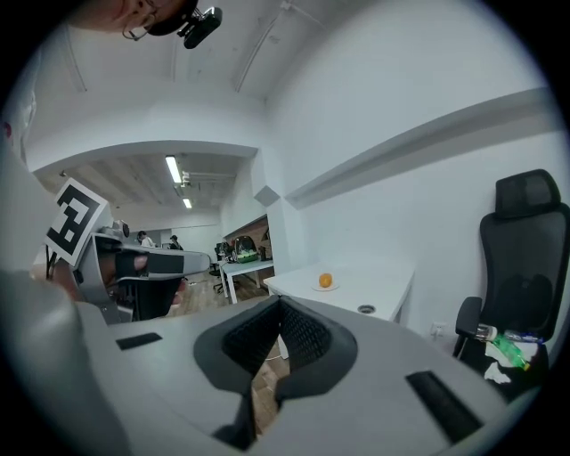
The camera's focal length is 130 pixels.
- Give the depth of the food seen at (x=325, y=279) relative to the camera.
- Roughly 0.658 metres.
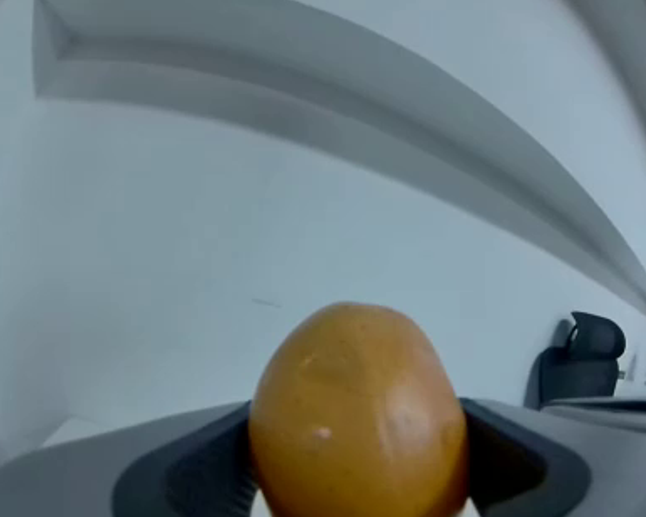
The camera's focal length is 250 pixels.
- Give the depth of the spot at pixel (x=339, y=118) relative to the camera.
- Roughly 0.464 metres.
